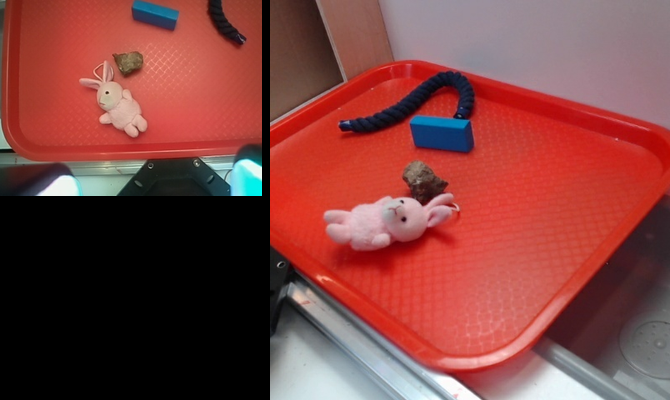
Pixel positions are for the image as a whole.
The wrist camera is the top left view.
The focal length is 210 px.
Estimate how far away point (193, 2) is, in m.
0.293
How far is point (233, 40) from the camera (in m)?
0.281
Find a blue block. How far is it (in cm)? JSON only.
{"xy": [155, 14], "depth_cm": 26.3}
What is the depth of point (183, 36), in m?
0.289
